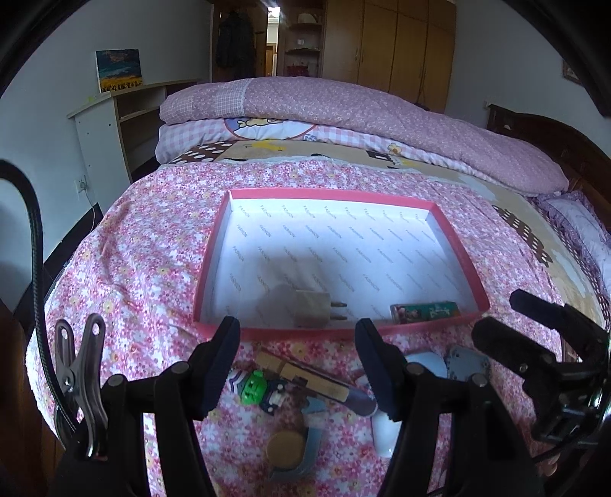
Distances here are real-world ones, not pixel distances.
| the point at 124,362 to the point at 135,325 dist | 3.8 cm. |
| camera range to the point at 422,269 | 24.1 cm. |
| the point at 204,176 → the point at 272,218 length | 19.3 cm. |
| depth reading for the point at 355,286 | 22.3 cm. |
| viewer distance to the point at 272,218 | 27.7 cm. |
